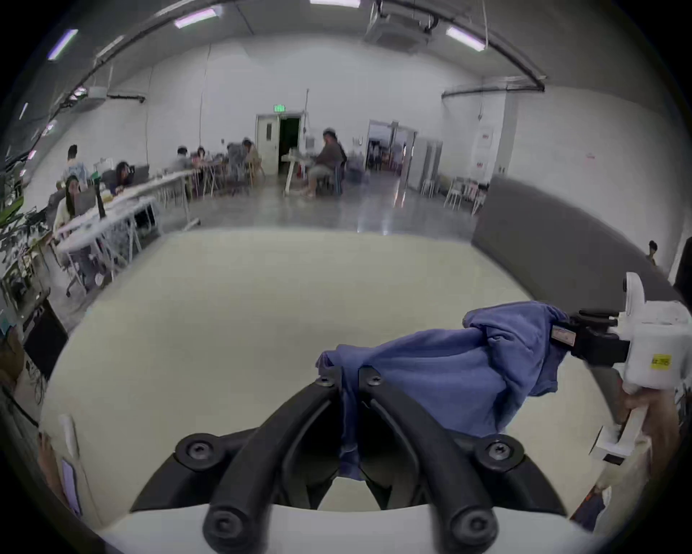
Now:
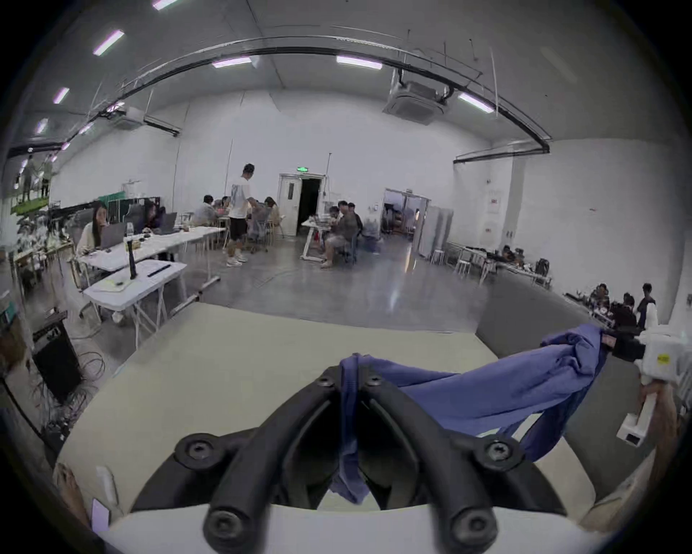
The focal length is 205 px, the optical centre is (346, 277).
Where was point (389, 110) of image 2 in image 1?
[369, 40]
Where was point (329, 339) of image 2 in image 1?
[308, 243]
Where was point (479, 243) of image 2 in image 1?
[470, 176]
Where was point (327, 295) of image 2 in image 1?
[312, 224]
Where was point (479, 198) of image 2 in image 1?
[469, 133]
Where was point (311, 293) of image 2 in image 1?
[296, 223]
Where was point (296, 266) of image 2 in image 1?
[280, 202]
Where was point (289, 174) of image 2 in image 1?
[266, 115]
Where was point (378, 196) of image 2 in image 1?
[362, 129]
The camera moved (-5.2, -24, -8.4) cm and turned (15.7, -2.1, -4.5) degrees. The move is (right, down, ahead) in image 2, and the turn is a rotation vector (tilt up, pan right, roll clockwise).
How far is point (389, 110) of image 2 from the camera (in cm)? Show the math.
Same point in image 1: (369, 40)
Lens distortion: too large to triangulate
Depth by eye ≈ 305.0 cm
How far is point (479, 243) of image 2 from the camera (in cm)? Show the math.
Same point in image 1: (470, 176)
Lens distortion: too large to triangulate
Depth by eye ≈ 696.3 cm
